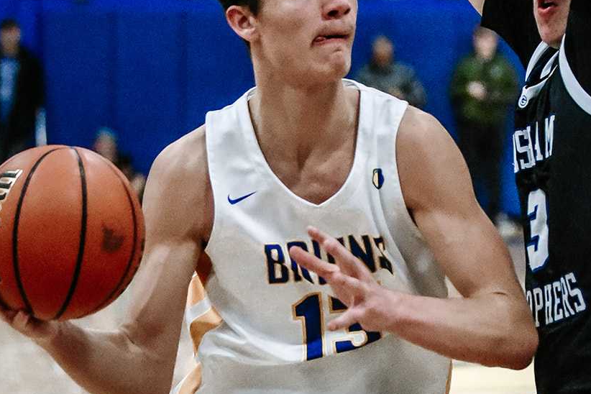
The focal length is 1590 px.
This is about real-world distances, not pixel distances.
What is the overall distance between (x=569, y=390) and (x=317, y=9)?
0.93m

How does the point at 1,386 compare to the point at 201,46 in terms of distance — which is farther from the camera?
the point at 201,46

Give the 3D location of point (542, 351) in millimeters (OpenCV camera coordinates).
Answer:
(487, 305, 3110)

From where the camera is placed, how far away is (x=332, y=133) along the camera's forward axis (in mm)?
3360

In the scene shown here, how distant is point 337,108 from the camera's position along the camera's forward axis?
3.37m

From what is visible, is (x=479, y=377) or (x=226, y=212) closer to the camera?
(x=226, y=212)

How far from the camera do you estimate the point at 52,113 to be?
17312 mm

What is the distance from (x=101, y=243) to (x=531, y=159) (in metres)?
0.86

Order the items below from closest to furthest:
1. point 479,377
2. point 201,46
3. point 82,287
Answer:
point 82,287, point 479,377, point 201,46

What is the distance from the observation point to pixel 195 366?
3400 millimetres

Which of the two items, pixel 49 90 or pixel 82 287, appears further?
pixel 49 90

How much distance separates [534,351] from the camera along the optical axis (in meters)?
3.06

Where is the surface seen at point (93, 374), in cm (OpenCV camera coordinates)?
(-39, 35, 311)

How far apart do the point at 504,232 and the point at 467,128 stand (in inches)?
45.2

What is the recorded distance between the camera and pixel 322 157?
11.0ft

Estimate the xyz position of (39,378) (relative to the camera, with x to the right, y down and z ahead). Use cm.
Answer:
(-138, 98, 862)

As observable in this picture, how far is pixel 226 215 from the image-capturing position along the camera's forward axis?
327cm

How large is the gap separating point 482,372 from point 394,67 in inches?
319

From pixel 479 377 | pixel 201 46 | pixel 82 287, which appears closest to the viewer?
pixel 82 287

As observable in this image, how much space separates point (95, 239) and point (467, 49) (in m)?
14.6

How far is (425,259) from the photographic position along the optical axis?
10.9 ft

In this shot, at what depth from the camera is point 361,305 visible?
287 cm

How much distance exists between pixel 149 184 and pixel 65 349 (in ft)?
1.54
